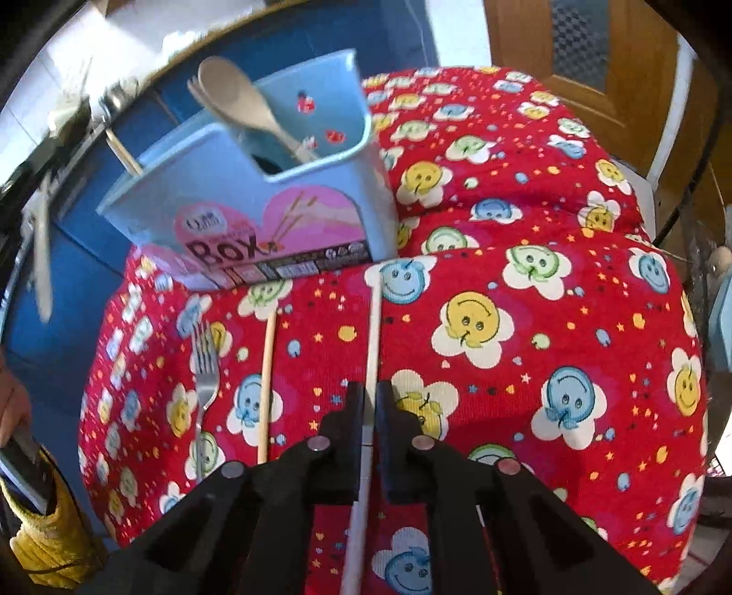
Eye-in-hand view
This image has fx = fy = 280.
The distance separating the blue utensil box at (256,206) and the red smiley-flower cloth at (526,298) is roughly 5.5 inches.
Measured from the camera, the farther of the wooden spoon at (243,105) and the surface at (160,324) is the surface at (160,324).
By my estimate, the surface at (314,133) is 5.5 inches from the camera.
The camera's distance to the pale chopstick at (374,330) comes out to 5.4 inches.
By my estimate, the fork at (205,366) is 6.4 inches from the camera.
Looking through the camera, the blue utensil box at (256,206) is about 4.8 inches away.
